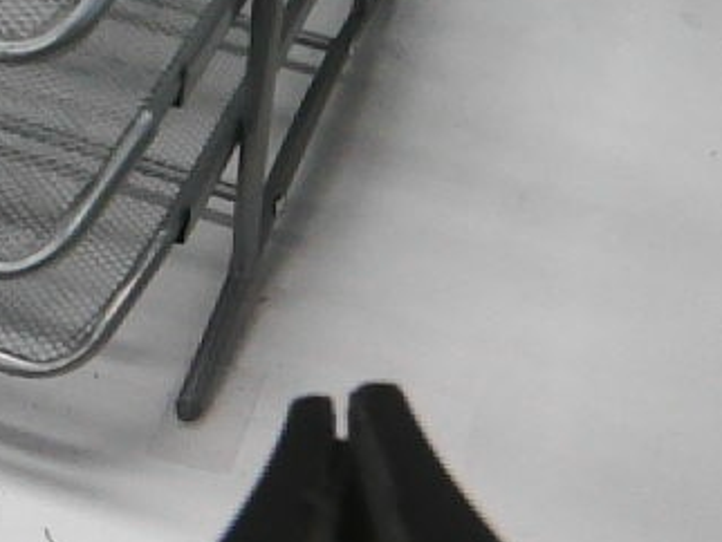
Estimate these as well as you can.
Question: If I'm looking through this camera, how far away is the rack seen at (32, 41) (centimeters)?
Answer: approximately 25.7 cm

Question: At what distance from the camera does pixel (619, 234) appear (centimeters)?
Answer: approximately 45.8 cm

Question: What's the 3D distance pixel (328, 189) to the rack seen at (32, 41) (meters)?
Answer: approximately 0.212 m

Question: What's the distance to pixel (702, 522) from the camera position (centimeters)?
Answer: approximately 38.1 cm

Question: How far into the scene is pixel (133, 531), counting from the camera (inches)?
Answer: approximately 14.2 in

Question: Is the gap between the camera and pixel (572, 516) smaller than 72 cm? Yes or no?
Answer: yes

